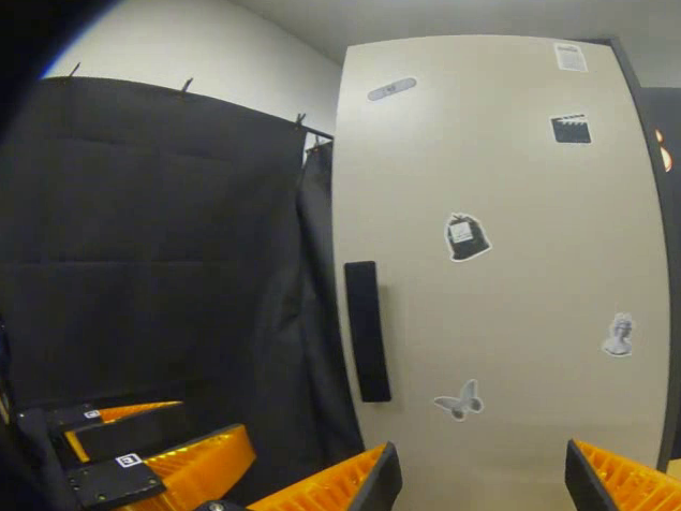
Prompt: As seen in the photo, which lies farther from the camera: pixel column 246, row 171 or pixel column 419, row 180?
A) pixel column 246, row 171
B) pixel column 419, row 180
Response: A)

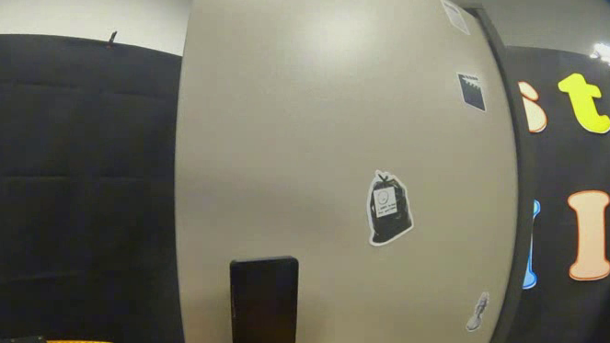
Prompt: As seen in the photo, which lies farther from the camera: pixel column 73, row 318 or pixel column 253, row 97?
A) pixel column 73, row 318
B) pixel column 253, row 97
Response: A)

